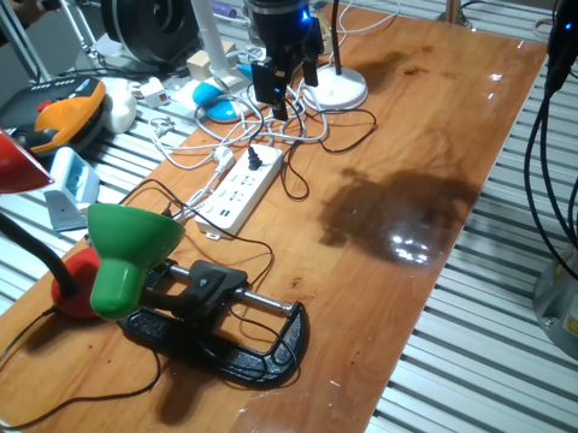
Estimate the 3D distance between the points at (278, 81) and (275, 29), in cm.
7.7
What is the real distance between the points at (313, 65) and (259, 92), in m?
0.120
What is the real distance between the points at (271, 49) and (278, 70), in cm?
3.8
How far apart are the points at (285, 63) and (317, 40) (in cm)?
8.4
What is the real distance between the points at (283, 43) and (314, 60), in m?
0.106
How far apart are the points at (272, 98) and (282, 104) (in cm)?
3.2
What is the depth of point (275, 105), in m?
0.787
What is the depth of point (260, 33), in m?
0.733
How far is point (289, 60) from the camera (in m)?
0.762
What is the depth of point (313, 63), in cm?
83.2
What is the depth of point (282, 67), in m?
0.763
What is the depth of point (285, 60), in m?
0.762
